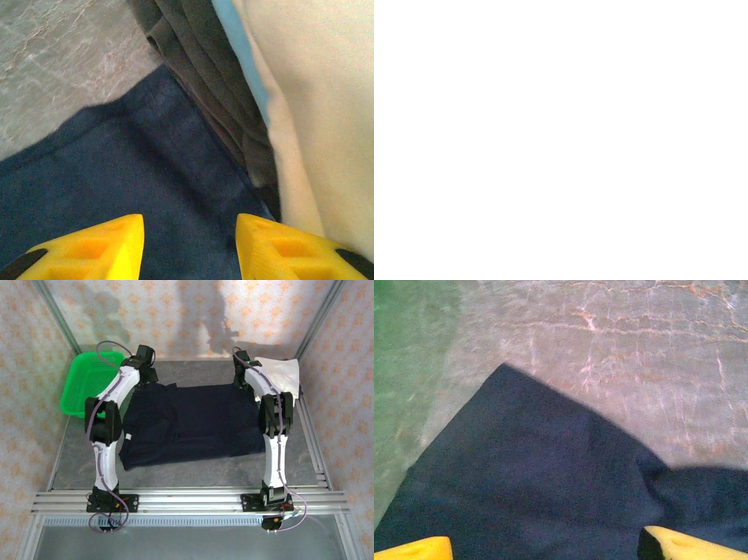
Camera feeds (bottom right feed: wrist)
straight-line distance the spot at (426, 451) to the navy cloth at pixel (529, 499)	7.6 cm.
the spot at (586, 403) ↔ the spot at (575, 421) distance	1.5 cm.
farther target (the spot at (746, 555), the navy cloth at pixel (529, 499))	The navy cloth at pixel (529, 499).
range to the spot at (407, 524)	18.9 cm.
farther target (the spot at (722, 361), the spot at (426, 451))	The spot at (722, 361).
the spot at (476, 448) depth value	20.2 cm.
